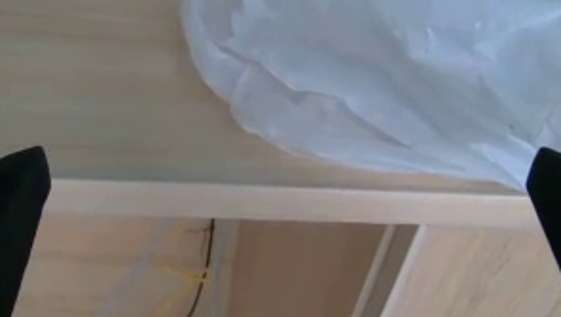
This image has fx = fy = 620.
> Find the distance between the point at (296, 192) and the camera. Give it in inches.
Looks like 10.9 in.
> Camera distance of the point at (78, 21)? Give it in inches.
About 13.9 in.
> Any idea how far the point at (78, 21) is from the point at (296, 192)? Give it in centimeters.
Best guess: 17.3 cm.
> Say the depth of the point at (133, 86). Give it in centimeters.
It's 31.7 cm away.
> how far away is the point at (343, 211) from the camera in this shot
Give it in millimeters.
About 285 mm.
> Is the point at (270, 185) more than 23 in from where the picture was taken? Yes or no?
No.
